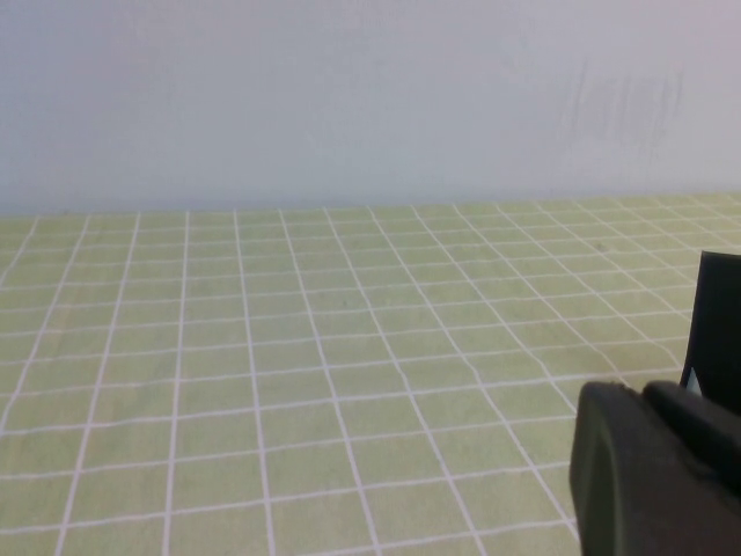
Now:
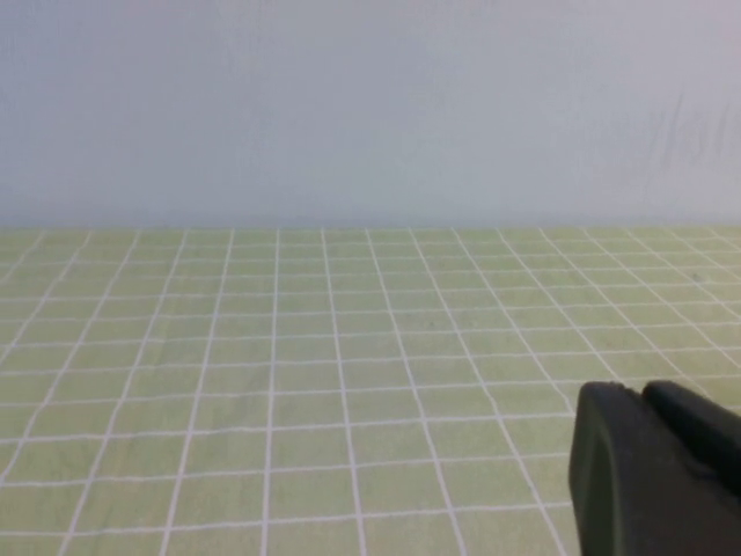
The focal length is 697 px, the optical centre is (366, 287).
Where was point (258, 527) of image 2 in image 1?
[161, 519]
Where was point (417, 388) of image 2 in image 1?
[329, 368]
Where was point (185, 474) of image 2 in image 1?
[83, 468]
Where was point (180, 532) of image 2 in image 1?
[77, 528]
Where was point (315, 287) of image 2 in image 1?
[226, 270]
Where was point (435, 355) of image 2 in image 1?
[348, 333]
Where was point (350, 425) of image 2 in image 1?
[259, 409]
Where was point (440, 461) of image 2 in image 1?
[351, 440]
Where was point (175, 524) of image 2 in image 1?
[72, 520]
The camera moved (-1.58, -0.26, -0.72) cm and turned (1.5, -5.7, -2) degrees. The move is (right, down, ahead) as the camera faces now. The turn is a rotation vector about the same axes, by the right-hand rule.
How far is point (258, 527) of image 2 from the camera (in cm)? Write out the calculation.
Match in image 1: (161, 519)
Lens distortion: small
With the camera's turn undone = (161, 519) rotated by (-1.5, 5.7, 2) degrees = (225, 527)
Shift in x = 225 - 258 = -33 px
Pixels from centre = 225 - 366 = -141 px
Depth = (focal length * move right - pixels from centre * move ahead) / shift = (697 * (-1.58) - (-141) * (-0.72)) / (-33) = (-1101.26 - 101.52) / (-33) = -1202.78 / (-33) = 36.4 cm
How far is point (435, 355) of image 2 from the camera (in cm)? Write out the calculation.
Match in image 1: (348, 333)
Lens distortion: small
With the camera's turn undone = (348, 333) rotated by (-1.5, 5.7, 2) degrees = (416, 352)
Shift in x = 416 - 435 = -19 px
Pixels from centre = 416 - 366 = 50 px
Depth = (focal length * move right - pixels from centre * move ahead) / shift = (697 * (-1.58) - 50 * (-0.72)) / (-19) = (-1101.26 - (-36)) / (-19) = -1065.26 / (-19) = 56.1 cm
